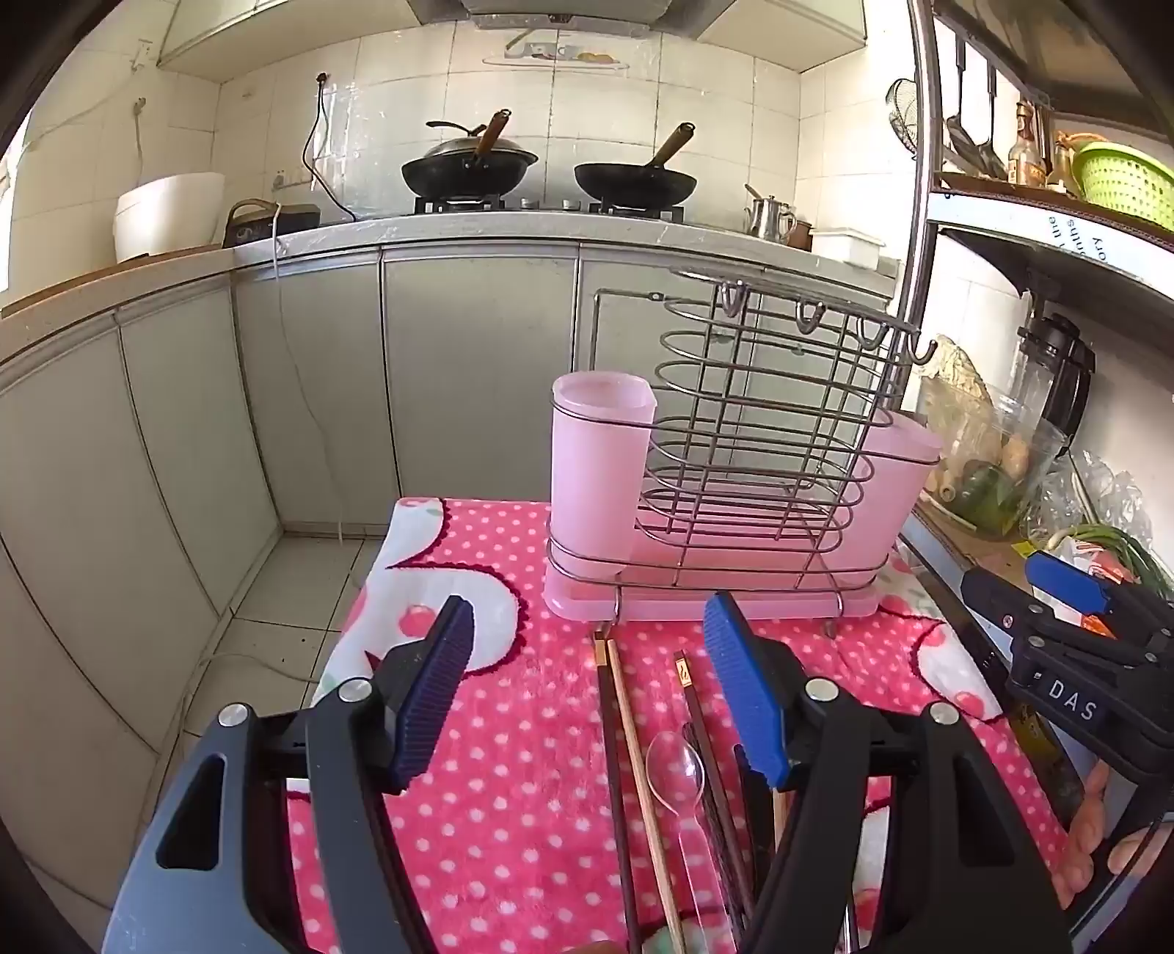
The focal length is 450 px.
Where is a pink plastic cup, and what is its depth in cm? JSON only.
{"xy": [596, 459], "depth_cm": 25.1}
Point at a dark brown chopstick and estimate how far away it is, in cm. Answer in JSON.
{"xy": [609, 707], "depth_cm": 25.2}
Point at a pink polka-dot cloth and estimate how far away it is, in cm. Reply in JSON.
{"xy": [503, 836], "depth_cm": 17.6}
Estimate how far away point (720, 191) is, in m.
1.19
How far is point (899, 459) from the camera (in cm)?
24.0
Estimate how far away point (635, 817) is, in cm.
19.1
